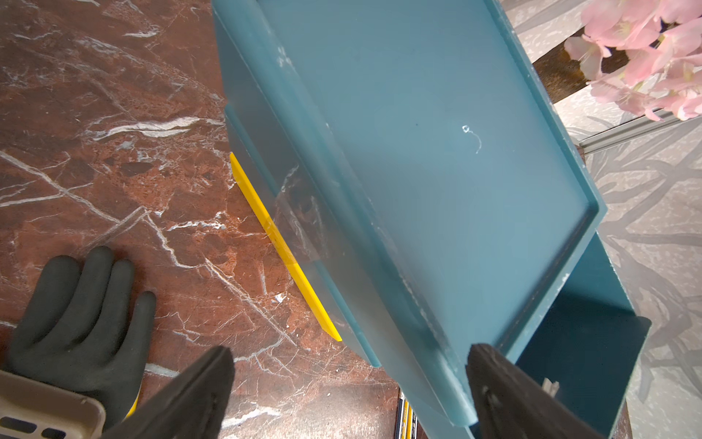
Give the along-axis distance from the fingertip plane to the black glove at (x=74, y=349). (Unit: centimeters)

7.3 cm

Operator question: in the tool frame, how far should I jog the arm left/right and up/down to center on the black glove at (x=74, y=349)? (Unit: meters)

left 0.227 m; down 0.094 m

